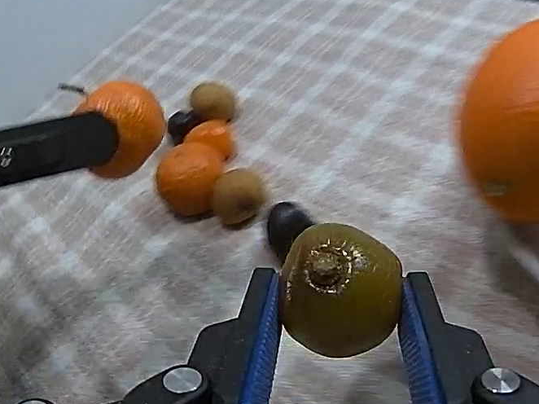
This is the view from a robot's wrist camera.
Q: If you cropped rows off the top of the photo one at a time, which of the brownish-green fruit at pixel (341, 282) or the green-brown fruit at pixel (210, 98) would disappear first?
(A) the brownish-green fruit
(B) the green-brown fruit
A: B
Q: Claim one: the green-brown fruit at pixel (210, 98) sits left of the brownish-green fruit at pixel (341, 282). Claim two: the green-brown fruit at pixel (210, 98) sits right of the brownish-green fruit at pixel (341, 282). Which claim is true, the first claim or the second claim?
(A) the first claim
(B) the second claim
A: A
